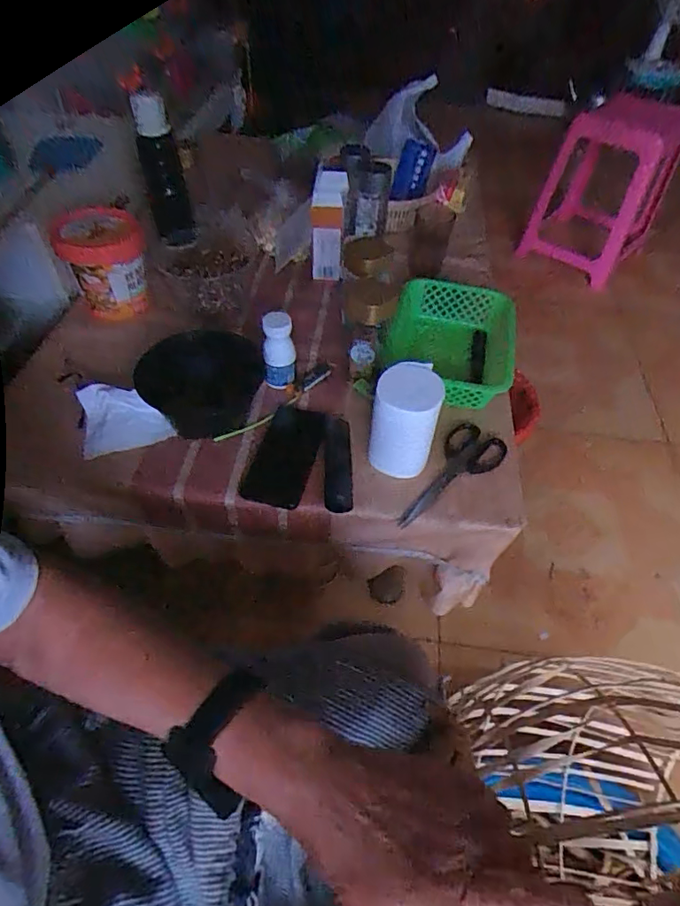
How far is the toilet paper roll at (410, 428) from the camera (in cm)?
64.6
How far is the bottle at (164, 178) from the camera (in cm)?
88.5
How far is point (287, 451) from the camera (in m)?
0.674
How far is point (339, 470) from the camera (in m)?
0.654
